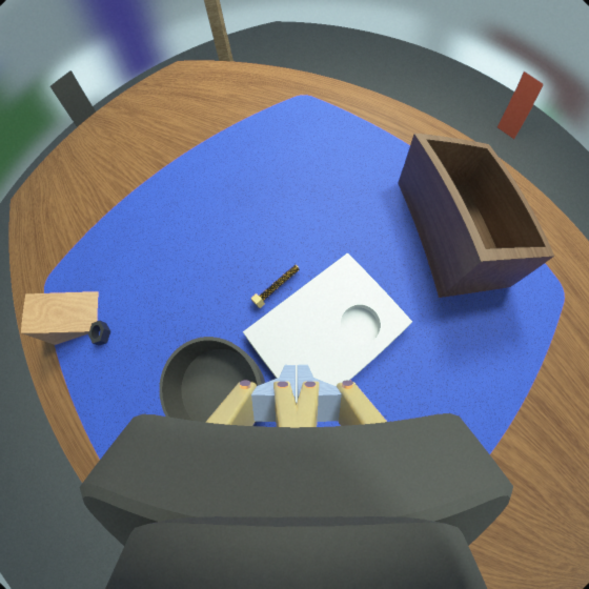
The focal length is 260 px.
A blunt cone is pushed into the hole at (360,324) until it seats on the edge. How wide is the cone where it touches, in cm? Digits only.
2.8
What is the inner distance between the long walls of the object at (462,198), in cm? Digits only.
7.0
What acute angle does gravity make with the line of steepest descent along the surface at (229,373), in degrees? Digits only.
90
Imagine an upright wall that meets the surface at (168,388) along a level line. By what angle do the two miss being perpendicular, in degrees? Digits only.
87
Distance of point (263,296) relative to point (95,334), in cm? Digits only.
16.2
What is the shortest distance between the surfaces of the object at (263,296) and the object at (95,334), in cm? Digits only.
13.4
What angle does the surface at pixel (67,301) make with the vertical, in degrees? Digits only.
57
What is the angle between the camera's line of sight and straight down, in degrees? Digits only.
21
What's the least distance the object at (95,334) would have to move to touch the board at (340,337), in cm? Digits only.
12.9
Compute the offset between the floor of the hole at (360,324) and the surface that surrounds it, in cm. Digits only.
0.7
